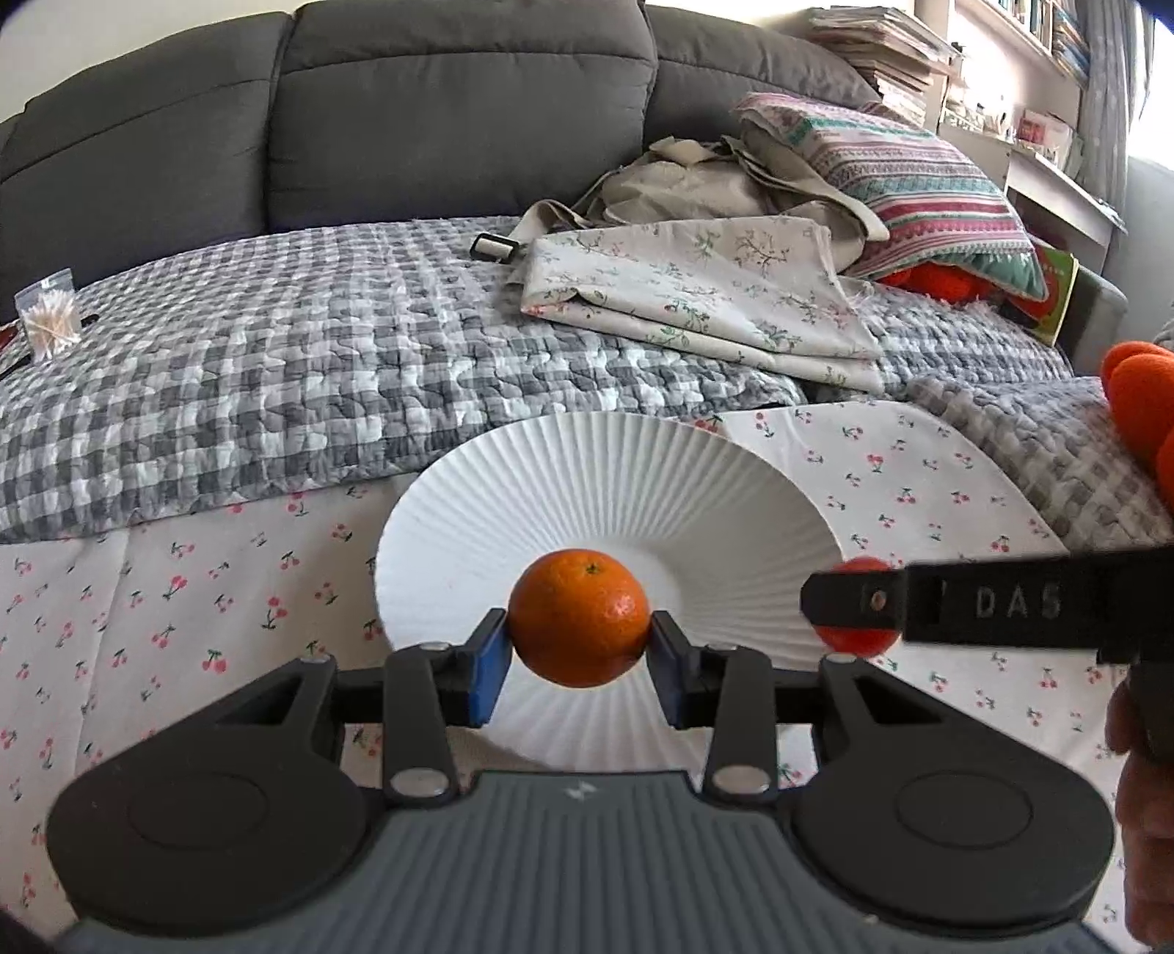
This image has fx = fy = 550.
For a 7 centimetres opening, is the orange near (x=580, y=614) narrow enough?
yep

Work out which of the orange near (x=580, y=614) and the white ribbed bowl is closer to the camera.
the orange

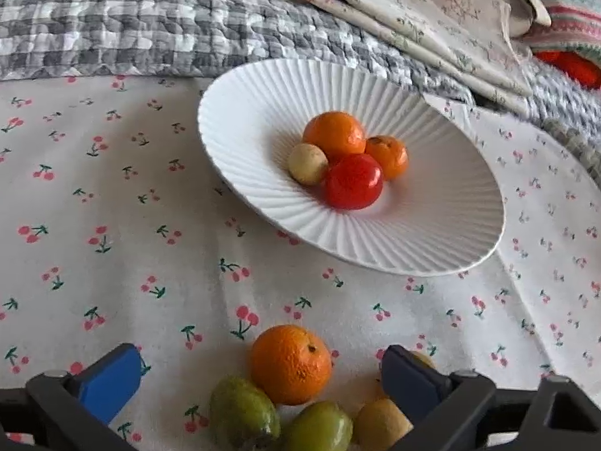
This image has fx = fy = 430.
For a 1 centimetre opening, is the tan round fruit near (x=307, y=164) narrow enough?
nope

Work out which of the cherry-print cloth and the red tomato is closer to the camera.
the cherry-print cloth

